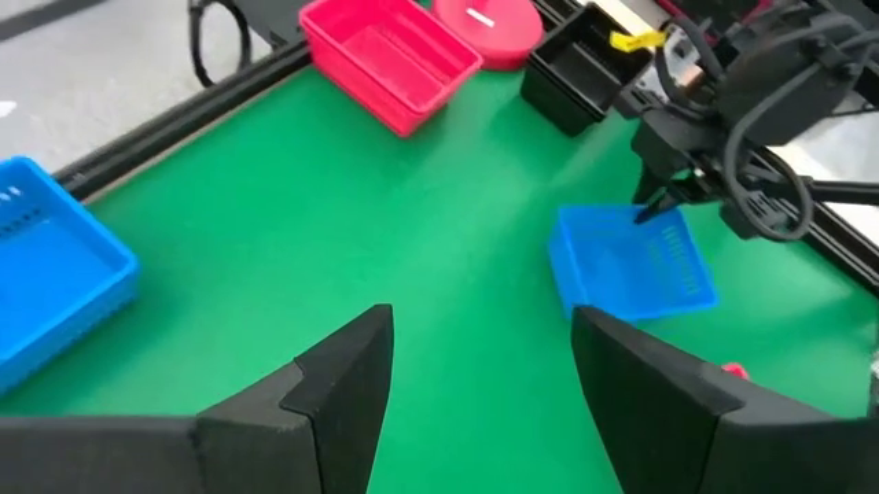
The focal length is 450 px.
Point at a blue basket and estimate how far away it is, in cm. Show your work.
Location: (629, 269)
Endpoints: (552, 264), (703, 264)
Size in pixels = 703 - 552 = 151 px
Physical size ≈ 15.2 cm
Distance = focal length * physical size / size in pixels = 450 * 15.2 / 151 = 45.3 cm
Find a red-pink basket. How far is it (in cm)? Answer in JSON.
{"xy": [389, 54], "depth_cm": 49.8}
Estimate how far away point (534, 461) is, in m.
0.372
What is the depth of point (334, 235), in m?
0.403
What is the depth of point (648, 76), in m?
0.535
